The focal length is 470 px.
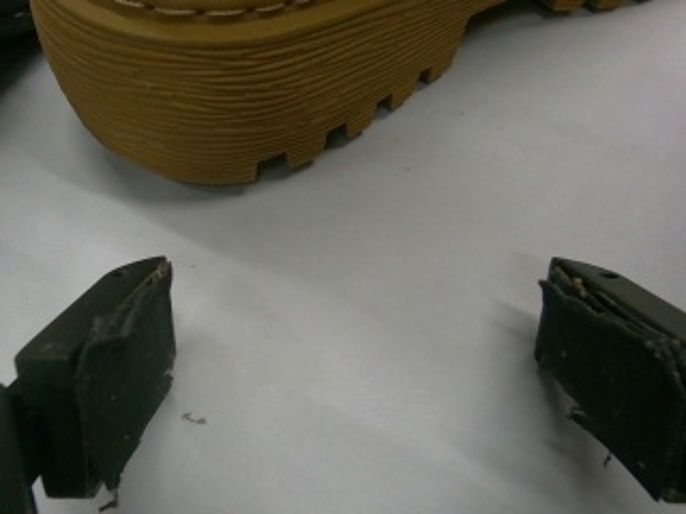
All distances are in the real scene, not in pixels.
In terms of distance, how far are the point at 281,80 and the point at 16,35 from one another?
108 mm

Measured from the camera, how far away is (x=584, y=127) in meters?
0.141

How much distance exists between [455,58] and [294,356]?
11.0 centimetres

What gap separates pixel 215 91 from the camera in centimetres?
9.2

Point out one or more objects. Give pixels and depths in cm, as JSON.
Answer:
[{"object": "ridged boot sole", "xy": [258, 97], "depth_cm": 9.6}]

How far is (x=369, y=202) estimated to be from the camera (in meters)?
0.123

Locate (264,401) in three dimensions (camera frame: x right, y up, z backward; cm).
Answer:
(-1.6, -3.0, -9.6)

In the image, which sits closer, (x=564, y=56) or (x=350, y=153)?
(x=350, y=153)

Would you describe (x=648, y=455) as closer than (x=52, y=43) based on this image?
Yes

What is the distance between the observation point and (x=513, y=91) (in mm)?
147

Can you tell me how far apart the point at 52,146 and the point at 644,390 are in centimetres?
14.6

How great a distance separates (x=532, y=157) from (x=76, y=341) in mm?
122

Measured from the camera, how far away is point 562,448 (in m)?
0.096

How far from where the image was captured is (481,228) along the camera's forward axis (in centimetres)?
12.1

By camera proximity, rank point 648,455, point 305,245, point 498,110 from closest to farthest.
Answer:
point 648,455
point 305,245
point 498,110

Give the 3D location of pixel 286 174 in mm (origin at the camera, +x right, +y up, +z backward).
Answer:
(-16, 22, -126)

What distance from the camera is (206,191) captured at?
0.400 feet

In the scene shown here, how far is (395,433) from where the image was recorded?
95mm
